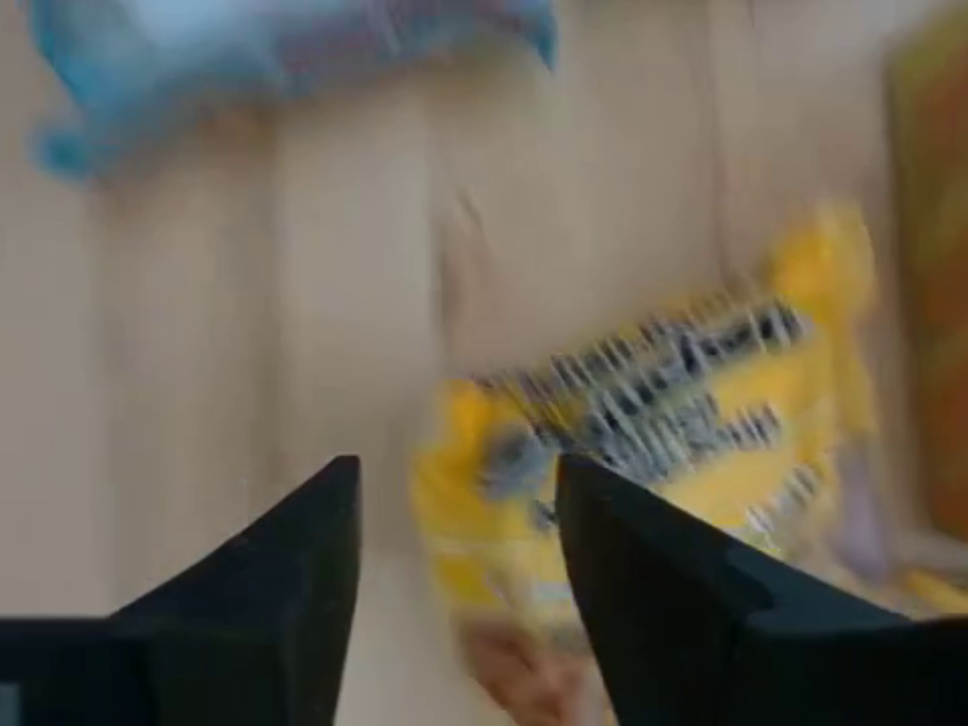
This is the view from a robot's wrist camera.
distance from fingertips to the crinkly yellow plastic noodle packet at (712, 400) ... 7.1 centimeters
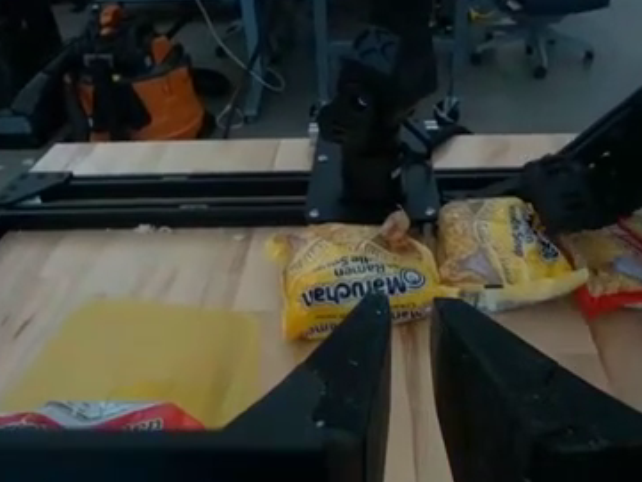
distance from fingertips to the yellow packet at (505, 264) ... 32.6 centimeters
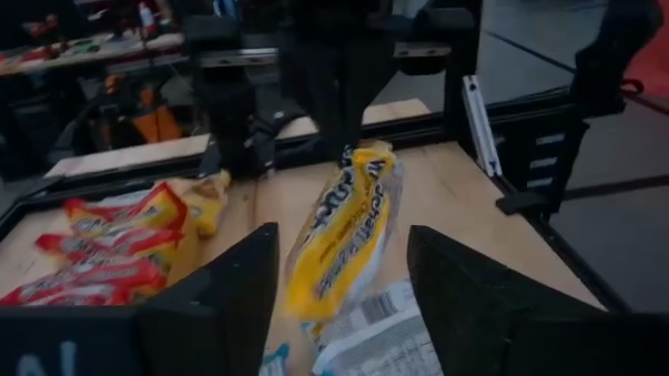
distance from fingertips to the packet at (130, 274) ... 26.8 centimeters
